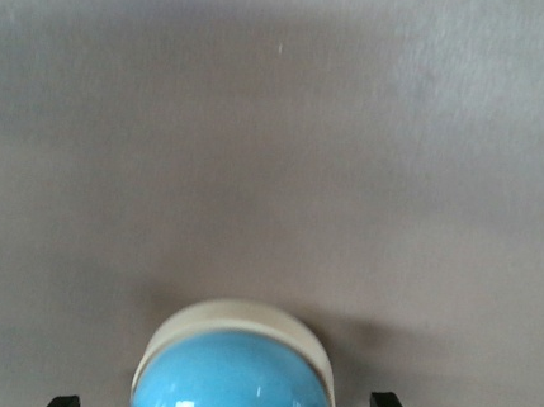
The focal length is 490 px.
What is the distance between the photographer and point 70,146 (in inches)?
5.58

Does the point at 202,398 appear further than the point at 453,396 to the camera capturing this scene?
No

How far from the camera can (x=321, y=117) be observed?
0.449ft

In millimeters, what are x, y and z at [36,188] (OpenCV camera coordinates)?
(-71, -5, 146)

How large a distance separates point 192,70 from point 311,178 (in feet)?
0.146

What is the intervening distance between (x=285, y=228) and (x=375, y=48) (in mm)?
55

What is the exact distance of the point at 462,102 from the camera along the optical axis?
0.134 metres

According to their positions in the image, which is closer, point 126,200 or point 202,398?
point 202,398

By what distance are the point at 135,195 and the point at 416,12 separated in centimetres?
9.2

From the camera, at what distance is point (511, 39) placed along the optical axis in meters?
0.130

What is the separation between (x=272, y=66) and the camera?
13.4 centimetres

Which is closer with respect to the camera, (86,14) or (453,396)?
(86,14)

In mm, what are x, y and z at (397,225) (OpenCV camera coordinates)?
(36, 6, 144)

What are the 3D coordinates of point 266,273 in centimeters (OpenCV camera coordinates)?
(-0.2, 2.1, 15.0)

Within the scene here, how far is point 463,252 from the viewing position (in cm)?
14.5

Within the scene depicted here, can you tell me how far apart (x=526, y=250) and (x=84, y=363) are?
14.5 cm

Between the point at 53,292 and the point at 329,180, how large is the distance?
9.4 cm

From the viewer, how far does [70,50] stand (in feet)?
0.442

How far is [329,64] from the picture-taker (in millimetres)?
133

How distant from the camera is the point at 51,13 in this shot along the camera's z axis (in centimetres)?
13.2

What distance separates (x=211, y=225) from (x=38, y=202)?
5.3cm
